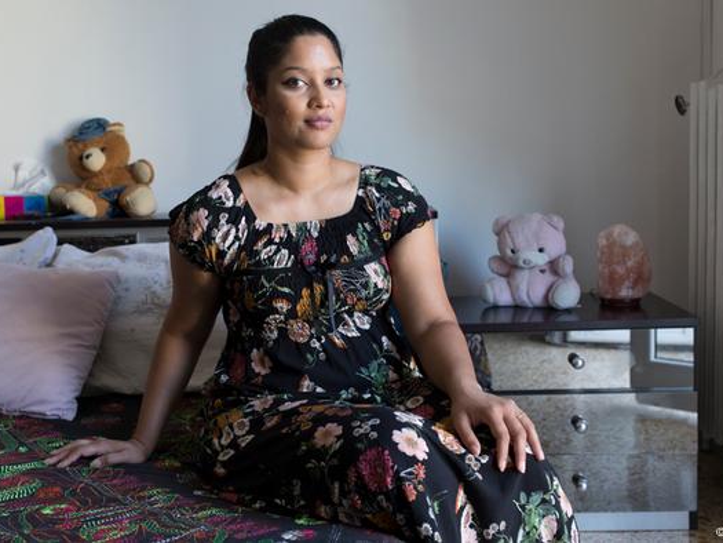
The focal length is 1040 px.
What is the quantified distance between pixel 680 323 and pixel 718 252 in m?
0.23

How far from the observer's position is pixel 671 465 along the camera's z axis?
228 cm

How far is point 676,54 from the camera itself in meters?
2.72

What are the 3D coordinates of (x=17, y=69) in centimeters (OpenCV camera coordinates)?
(-92, -54, 277)

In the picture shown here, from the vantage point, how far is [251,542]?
130cm

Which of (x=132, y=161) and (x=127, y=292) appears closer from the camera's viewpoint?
(x=127, y=292)

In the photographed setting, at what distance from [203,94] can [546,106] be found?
2.99 feet

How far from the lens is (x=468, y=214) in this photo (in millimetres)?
2787

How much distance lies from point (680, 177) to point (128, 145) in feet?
4.82

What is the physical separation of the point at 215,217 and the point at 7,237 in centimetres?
114

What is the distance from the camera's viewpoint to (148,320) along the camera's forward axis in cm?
221

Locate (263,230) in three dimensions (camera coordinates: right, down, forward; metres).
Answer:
(-0.16, -0.07, 1.68)

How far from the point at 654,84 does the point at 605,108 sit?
0.14m

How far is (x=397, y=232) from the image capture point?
5.62ft

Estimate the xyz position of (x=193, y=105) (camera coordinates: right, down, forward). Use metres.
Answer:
(-0.45, -0.44, 2.77)

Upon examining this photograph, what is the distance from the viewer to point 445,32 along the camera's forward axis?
273 centimetres

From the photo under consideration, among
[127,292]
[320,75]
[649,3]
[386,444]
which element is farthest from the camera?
[649,3]

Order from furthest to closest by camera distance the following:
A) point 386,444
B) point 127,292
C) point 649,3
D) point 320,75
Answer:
point 649,3 → point 127,292 → point 320,75 → point 386,444

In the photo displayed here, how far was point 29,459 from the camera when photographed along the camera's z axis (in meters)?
1.73

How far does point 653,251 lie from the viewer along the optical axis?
2794mm

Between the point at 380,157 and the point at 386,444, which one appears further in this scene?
the point at 380,157

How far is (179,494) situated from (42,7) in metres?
1.71

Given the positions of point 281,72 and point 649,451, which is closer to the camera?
point 281,72
